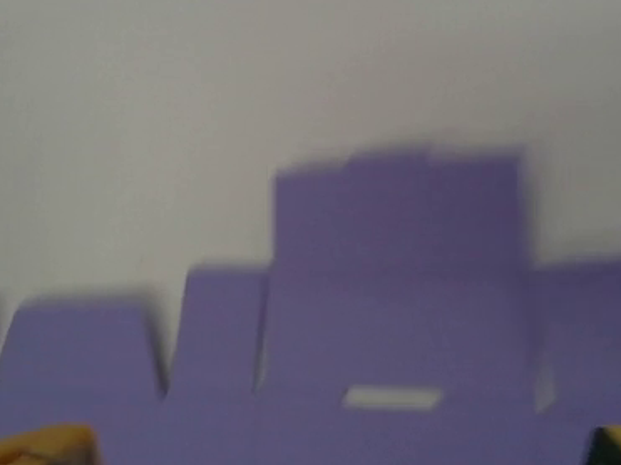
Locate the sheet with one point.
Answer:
[385,318]

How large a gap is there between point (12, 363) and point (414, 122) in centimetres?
21.3

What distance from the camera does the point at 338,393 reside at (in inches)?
9.36

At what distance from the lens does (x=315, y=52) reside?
0.951 ft

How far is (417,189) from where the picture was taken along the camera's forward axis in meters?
0.249

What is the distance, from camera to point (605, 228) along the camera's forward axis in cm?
21.5

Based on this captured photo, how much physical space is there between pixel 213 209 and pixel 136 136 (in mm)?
66

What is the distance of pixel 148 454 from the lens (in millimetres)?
264

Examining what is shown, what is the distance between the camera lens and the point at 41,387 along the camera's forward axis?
11.70 inches

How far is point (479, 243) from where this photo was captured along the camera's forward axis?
0.763 ft

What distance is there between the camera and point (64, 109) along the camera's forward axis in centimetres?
34.9

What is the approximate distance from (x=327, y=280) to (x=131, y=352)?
9.3 centimetres

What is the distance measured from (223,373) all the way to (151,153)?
0.115m

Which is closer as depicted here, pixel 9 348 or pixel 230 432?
pixel 230 432

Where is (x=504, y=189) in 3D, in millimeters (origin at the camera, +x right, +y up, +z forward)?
(71, 16, 234)

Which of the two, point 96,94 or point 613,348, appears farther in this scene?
point 96,94

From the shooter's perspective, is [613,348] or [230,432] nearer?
[613,348]

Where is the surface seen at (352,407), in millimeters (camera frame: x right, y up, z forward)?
(15, -62, 234)
